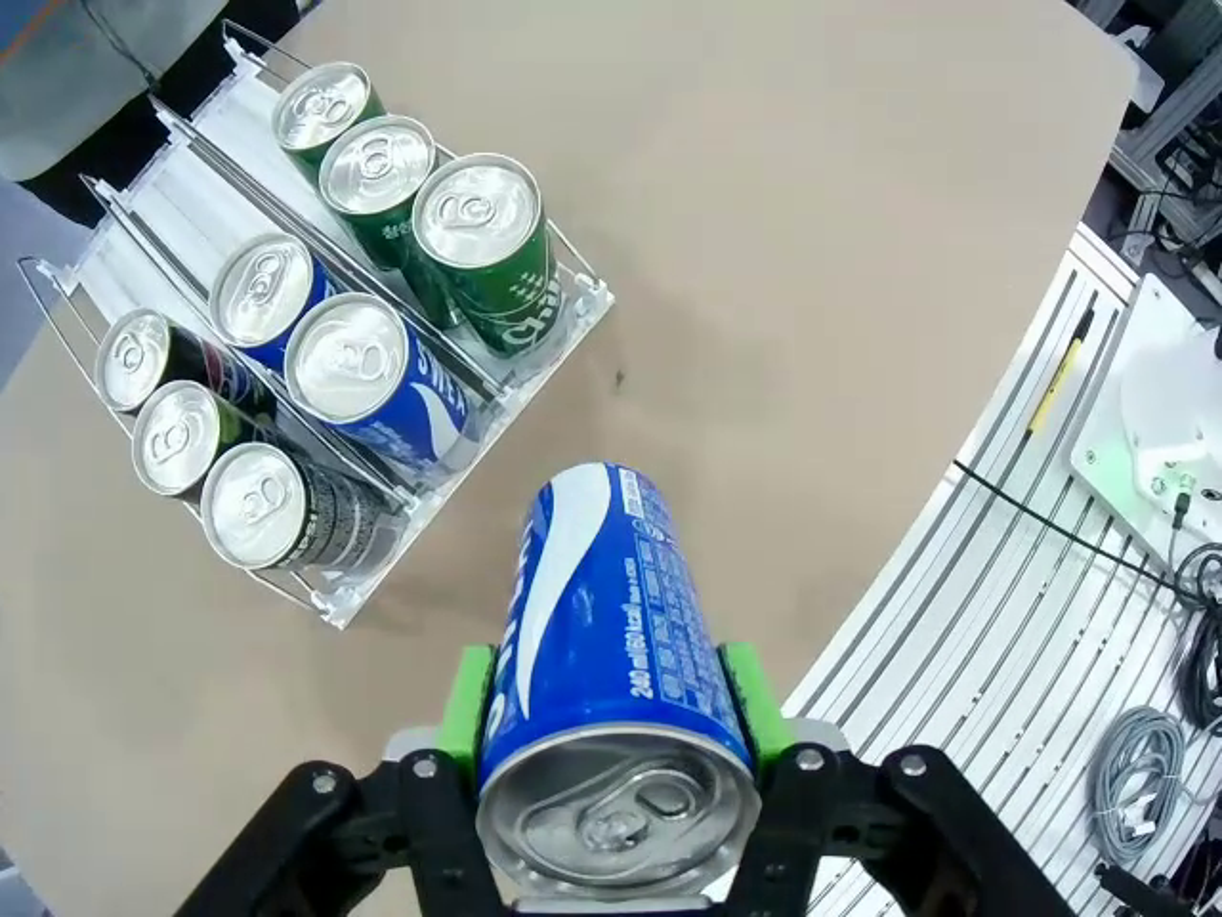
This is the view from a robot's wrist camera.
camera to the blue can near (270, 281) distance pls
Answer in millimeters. I'd say 254 mm.
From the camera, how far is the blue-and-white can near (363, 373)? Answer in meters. 0.247 m.
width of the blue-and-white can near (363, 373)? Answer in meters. My estimate is 0.046 m.
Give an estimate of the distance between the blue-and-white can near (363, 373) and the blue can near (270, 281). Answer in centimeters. Approximately 6.3 cm.
